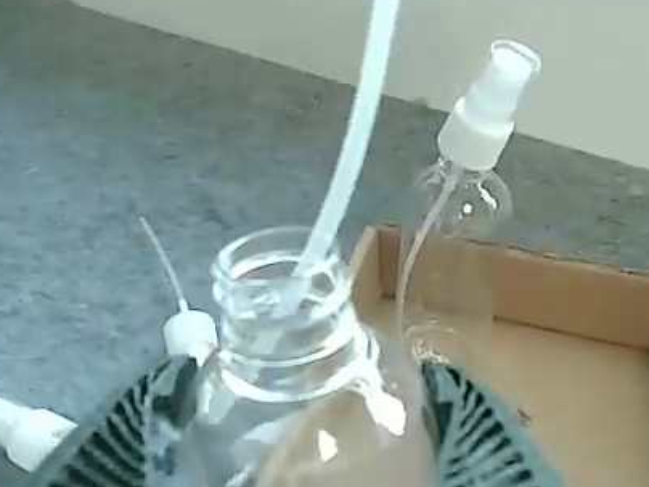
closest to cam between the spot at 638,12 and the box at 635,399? box at 635,399
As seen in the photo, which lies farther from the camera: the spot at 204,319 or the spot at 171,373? spot at 204,319
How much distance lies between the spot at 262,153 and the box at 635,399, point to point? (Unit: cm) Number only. 26.8
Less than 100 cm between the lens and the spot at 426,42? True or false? true
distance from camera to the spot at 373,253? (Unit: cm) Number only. 33.5
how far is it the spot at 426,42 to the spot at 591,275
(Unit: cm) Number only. 24.7
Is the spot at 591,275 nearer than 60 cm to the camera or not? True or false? true
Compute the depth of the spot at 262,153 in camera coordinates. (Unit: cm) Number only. 47.0
